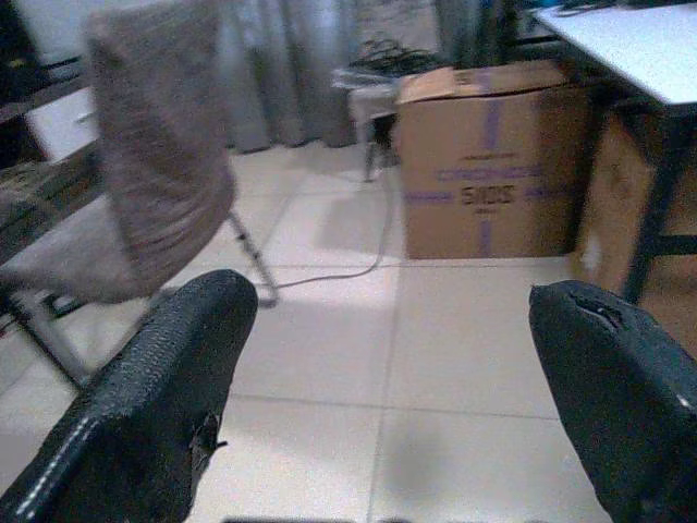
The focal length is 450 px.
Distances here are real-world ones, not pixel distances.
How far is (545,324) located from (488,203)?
1270 millimetres

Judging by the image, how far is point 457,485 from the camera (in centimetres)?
87.5

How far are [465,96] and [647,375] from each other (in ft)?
3.875

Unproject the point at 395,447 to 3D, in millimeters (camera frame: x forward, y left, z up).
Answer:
(954, -91, -398)

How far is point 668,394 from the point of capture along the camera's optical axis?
62 mm

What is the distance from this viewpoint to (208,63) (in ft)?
2.842

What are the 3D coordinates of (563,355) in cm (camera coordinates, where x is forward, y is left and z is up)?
(8.5, -4.0, -1.8)

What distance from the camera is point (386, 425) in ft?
3.271

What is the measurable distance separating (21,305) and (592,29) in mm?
1306

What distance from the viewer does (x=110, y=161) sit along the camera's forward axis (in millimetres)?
737

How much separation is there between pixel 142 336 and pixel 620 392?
0.076m

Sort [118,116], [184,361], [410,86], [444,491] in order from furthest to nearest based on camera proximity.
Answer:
[410,86] → [444,491] → [118,116] → [184,361]

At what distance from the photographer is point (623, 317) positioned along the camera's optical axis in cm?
7.8

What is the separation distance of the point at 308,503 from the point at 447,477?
28.2 cm

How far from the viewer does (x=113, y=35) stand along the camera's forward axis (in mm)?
636

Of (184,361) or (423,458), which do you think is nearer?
(184,361)

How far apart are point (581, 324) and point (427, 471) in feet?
3.053

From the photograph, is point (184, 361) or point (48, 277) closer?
point (184, 361)

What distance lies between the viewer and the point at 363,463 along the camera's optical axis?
0.936 m

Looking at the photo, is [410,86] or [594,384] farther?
[410,86]

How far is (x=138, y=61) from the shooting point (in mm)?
686

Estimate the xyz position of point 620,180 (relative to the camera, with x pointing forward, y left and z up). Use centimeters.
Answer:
(92.3, -55.5, 16.9)

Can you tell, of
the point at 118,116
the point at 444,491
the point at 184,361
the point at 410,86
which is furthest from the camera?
the point at 410,86
